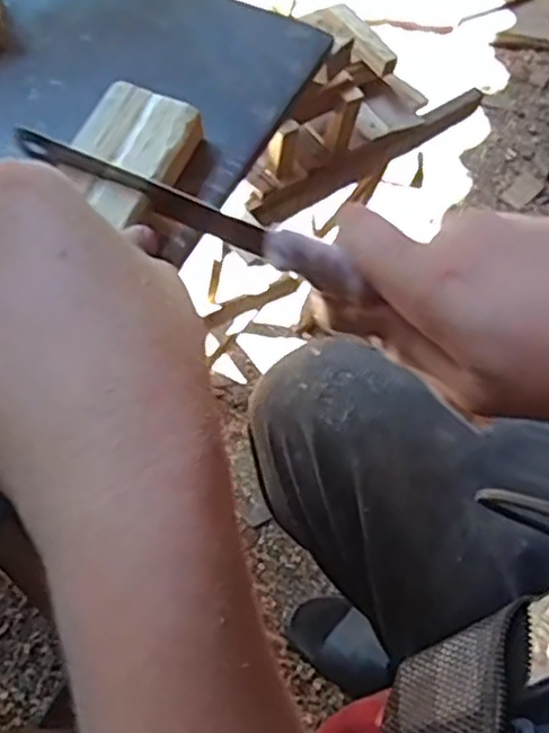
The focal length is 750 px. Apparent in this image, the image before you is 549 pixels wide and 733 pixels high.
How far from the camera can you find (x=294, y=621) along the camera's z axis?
0.940 m

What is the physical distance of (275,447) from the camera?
1.949 feet

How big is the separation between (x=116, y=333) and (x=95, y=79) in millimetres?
212

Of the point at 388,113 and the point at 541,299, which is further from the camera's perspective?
the point at 388,113

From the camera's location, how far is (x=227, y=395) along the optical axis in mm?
1109

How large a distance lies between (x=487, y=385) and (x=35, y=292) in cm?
15.7

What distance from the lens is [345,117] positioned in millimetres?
786

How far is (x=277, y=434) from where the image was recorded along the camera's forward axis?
0.593m

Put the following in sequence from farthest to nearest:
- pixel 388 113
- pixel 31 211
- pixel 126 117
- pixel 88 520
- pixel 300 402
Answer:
pixel 388 113
pixel 300 402
pixel 126 117
pixel 31 211
pixel 88 520

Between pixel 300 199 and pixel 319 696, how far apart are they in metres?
0.577

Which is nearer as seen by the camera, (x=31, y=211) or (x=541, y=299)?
(x=31, y=211)

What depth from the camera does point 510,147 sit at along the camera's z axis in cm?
147.9

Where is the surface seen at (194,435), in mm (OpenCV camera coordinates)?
(-20, 18, 189)

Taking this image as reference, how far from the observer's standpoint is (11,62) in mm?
356

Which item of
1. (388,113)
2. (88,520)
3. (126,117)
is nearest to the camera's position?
(88,520)

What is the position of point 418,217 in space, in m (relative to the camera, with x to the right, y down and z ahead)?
(0.264, -0.274, 1.383)

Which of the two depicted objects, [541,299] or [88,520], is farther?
[541,299]

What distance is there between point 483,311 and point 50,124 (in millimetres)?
211

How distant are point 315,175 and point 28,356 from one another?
0.661 metres

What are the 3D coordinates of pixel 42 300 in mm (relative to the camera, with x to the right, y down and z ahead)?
(-61, -17, 192)

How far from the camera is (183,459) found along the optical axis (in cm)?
18.5

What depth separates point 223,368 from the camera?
1.135m
